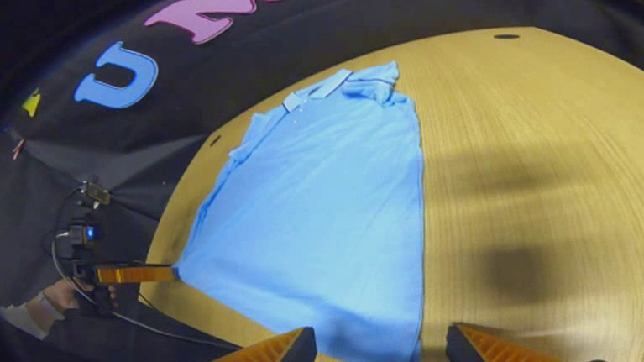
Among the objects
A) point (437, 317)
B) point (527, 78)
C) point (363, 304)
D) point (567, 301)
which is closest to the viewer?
point (567, 301)

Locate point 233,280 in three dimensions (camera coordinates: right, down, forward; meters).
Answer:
(-0.116, 0.134, 0.302)

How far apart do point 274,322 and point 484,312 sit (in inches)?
7.48

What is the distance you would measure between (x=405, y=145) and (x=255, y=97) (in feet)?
2.317

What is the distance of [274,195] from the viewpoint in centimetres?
36.6

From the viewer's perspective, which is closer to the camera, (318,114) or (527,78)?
(527,78)

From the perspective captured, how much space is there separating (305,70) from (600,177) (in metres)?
0.777

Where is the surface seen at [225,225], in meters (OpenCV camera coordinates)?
(-0.158, 0.074, 0.407)

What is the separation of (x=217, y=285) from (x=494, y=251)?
0.333 m

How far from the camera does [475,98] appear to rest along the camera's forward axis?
0.858 feet

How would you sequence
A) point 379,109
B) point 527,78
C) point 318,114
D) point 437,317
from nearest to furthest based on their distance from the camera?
1. point 437,317
2. point 527,78
3. point 379,109
4. point 318,114

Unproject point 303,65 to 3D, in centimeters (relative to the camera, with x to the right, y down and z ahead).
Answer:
(-7.0, -39.0, 72.8)

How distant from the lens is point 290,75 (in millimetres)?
769

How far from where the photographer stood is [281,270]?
263mm

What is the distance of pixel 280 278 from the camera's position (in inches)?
10.07

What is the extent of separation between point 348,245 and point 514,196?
0.489 ft

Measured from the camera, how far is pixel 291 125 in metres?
0.499

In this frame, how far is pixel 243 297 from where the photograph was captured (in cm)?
27.1

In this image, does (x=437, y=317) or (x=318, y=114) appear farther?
(x=318, y=114)

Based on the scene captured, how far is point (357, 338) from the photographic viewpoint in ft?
0.546

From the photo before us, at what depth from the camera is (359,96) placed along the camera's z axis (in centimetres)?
41.5

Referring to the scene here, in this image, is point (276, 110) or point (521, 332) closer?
point (521, 332)

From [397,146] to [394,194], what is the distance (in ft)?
0.236
